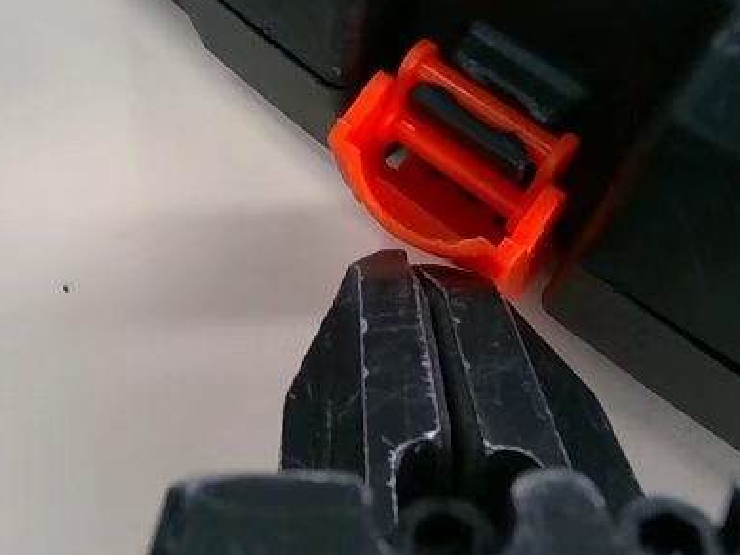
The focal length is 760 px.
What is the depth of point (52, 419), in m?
0.114
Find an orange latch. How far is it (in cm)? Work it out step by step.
Location: (480, 206)
Edges: (355, 101), (551, 229)
Size in pixels = sqrt((551 - 355)**2 + (229 - 101)**2) = 234 px
Real size ~ 2.8 cm
Distance from the camera = focal length * real size / size in pixels = 760 * 2.8 / 234 = 9.1 cm
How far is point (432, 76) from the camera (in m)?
0.094
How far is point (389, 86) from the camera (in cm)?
9.2
